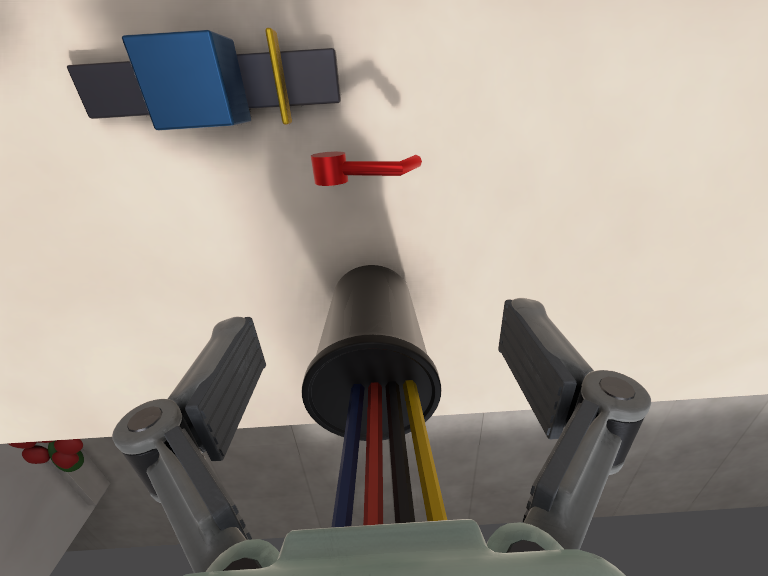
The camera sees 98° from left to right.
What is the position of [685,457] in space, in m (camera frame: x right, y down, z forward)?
(1.791, 1.007, 1.998)

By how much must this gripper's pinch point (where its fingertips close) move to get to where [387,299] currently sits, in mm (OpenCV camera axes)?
(5, -8, 154)

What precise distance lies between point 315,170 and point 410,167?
0.228 ft

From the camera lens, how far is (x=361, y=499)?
83.10 inches

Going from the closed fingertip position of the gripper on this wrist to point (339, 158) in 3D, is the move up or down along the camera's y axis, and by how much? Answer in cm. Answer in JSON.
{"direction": "up", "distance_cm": 11.1}

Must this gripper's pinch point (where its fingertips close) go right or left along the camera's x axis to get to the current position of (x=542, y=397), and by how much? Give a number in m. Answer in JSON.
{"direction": "right", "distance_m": 0.050}

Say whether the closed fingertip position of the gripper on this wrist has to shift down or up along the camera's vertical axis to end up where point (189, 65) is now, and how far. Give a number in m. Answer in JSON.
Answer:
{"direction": "up", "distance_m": 0.161}

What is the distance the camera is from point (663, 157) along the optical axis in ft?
1.007

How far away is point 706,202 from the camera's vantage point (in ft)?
1.081

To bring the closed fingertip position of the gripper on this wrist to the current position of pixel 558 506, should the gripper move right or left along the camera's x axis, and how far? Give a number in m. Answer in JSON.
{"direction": "right", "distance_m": 0.037}

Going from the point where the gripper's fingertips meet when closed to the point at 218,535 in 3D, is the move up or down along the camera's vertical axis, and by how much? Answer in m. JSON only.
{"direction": "down", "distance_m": 0.032}

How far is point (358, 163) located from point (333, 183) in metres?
0.023

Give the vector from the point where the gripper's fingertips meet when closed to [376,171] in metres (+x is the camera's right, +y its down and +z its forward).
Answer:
(-0.004, -0.101, 0.105)

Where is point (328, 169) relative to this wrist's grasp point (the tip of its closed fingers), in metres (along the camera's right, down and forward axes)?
(-0.038, -0.103, 0.107)

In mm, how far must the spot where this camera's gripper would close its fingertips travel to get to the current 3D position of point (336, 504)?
106

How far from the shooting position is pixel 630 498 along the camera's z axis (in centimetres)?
220.9

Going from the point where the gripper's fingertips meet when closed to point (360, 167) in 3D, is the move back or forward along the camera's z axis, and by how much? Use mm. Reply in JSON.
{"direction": "forward", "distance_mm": 107}

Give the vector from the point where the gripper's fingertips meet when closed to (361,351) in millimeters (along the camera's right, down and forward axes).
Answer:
(-14, 26, 96)

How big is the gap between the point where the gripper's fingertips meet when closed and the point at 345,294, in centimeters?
17.5
